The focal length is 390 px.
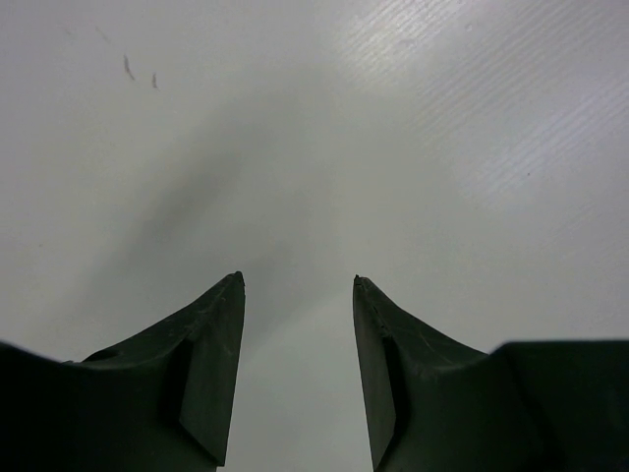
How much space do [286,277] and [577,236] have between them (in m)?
0.206

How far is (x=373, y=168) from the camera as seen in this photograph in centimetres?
24.9

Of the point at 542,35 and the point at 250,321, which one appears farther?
the point at 250,321

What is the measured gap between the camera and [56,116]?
0.787ft

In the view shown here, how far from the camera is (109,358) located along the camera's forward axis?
0.070 m

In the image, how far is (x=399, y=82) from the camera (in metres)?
0.231

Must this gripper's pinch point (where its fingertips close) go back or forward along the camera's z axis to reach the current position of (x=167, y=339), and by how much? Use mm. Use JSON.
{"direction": "back", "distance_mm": 65}

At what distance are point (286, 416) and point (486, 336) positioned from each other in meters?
0.177

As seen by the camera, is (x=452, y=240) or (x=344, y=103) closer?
(x=344, y=103)

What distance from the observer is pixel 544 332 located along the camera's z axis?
0.295 meters

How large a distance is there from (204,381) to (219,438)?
27mm

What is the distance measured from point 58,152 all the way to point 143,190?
5.8cm

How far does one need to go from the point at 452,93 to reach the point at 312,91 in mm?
85

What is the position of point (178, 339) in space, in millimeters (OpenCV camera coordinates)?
(-31, 23, 84)

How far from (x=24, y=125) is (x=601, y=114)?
1.190ft

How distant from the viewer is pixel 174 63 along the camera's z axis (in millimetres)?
228

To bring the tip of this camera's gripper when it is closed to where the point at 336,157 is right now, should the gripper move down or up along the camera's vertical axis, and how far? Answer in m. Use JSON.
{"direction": "up", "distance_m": 0.069}

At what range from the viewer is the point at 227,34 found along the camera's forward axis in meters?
0.222

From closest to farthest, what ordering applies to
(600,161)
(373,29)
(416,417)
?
(416,417) → (373,29) → (600,161)

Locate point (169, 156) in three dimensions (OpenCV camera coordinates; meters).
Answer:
(-0.096, -0.052, 0.248)

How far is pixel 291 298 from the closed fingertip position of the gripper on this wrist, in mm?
139

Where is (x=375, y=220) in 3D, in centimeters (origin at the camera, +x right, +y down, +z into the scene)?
(3.9, -1.1, 26.2)

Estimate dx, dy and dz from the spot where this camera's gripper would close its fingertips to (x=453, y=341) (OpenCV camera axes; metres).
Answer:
(0.036, 0.004, -0.065)

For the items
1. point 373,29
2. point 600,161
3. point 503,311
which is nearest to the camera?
point 373,29

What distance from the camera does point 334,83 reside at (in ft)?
0.759

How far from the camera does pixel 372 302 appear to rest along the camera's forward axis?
110 millimetres

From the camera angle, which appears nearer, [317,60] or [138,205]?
[317,60]
